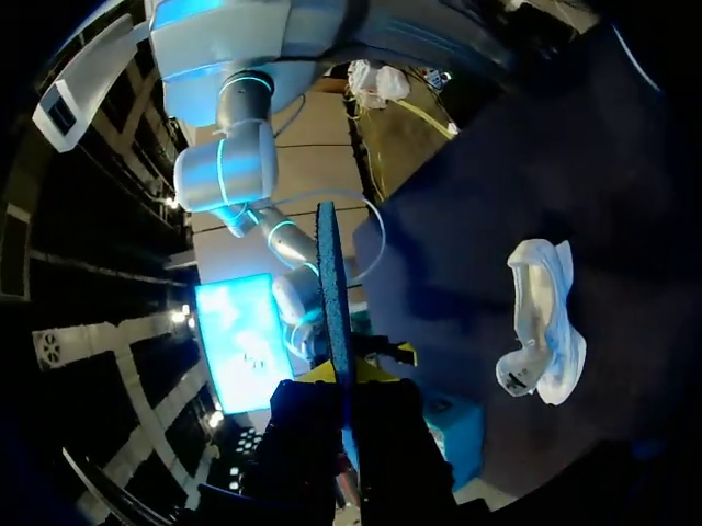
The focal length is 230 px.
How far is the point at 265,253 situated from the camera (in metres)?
2.042

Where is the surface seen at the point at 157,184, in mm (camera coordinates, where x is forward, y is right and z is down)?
(4220, -5015, -2192)

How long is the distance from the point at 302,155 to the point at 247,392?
7.572ft

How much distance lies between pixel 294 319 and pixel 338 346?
1.408 ft

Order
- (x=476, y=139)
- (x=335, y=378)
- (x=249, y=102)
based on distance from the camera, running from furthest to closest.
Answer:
1. (x=476, y=139)
2. (x=249, y=102)
3. (x=335, y=378)

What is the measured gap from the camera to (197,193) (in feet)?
0.977

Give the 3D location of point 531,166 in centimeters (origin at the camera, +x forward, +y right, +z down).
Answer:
(27.0, 30.5, -17.1)

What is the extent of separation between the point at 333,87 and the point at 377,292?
2683mm

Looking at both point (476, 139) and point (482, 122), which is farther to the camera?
point (476, 139)

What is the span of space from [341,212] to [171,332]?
19.224 ft

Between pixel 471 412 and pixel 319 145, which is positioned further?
pixel 319 145

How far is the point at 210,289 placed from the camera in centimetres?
156.8

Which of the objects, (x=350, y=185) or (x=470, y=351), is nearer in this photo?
(x=470, y=351)

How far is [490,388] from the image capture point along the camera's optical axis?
423 millimetres

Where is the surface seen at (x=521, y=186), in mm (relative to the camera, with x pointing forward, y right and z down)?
(303, 299, -142)

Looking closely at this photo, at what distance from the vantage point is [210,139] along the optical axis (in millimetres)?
1848

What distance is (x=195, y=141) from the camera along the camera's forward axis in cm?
178.7

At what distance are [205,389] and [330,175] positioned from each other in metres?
6.890

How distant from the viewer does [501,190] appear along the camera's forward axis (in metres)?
0.346

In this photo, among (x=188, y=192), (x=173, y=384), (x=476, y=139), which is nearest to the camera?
(x=188, y=192)

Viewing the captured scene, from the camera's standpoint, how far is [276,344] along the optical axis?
163.2 centimetres

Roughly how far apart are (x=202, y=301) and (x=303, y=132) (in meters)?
2.028

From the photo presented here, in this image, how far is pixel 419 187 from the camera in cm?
58.4
